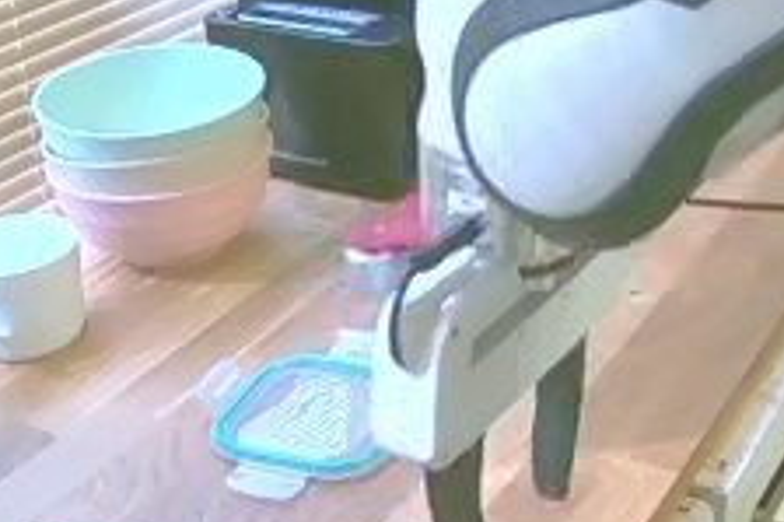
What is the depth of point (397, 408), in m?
0.587
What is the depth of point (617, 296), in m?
0.724
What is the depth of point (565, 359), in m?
0.704
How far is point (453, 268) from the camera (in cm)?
59.6
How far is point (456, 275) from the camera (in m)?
0.597
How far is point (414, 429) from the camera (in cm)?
58.5
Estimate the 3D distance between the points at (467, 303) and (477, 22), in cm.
14.5
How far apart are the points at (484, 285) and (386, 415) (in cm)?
7.0
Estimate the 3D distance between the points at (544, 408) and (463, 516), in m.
0.095
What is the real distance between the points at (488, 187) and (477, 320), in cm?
12.4
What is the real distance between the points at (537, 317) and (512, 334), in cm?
2.4
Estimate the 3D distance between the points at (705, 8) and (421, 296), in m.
0.198
